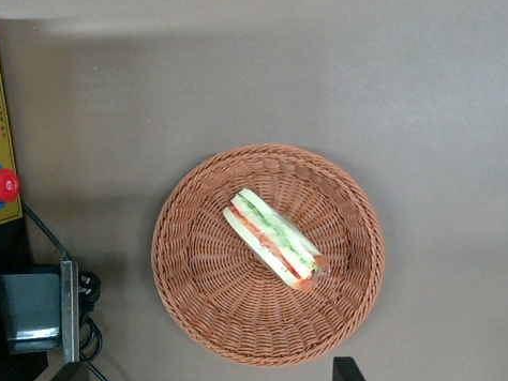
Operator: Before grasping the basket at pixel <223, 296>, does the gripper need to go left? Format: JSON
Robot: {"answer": true}
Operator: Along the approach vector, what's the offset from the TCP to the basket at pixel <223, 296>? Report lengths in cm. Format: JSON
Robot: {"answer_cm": 40.4}
